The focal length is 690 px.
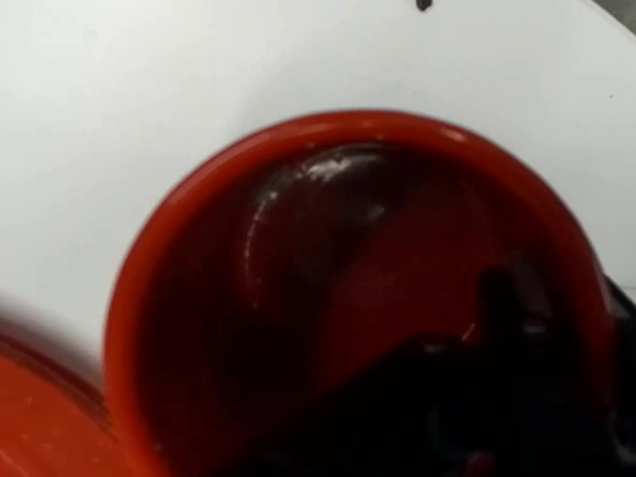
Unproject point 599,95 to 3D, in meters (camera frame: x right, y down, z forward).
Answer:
(0.110, -0.056, 0.257)

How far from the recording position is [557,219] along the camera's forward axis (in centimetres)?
13.1

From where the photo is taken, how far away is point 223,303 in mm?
183

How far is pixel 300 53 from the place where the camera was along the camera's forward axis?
0.811 ft

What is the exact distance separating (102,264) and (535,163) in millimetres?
171

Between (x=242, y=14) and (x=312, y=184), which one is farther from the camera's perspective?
(x=242, y=14)

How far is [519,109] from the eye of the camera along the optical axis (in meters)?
0.258

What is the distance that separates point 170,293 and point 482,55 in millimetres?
153

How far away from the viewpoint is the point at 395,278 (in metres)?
0.190

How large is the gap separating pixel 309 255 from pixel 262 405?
0.136 ft

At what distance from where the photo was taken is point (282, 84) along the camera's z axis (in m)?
0.251

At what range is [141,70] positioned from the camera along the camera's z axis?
24.8 cm

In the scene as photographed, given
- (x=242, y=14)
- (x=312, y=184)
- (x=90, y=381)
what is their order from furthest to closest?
1. (x=90, y=381)
2. (x=242, y=14)
3. (x=312, y=184)

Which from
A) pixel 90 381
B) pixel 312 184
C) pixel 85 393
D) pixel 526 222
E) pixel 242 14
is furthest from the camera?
pixel 90 381

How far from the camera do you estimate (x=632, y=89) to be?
0.843 feet

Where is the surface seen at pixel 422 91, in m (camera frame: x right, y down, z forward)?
(0.039, -0.055, 0.254)

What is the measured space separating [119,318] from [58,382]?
13.0 cm

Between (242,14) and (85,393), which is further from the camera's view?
(85,393)

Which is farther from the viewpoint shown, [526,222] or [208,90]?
[208,90]

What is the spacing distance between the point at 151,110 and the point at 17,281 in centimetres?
8.3

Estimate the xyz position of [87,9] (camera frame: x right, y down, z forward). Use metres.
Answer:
(-0.075, -0.076, 0.240)

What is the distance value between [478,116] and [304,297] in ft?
0.363

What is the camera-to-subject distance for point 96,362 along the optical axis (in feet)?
0.938
